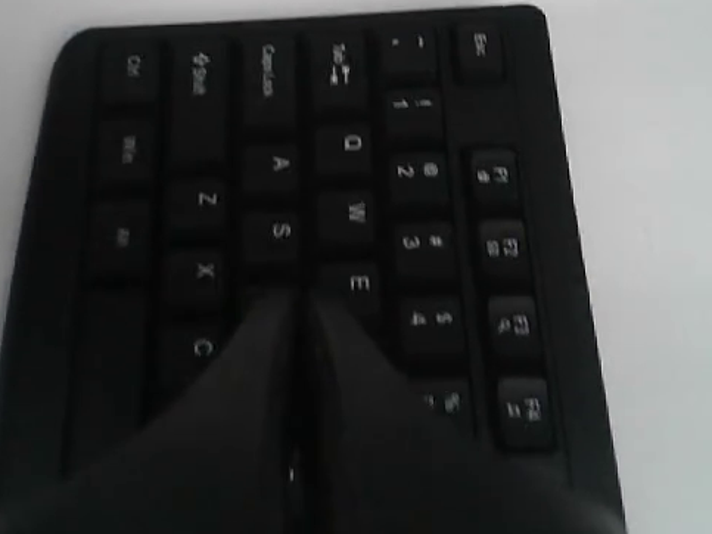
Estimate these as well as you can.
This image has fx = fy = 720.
my fingertips and the keyboard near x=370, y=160, less than 100 millimetres apart? -> yep
Which side of the fingers is the key near x=118, y=244 on, and how far over? A rough figure will do. -> It comes to 44 millimetres left.
How far ahead of the fingertips, along the approach axis, is the key near x=118, y=244? A rough figure will do. -> About 64 millimetres along the axis.
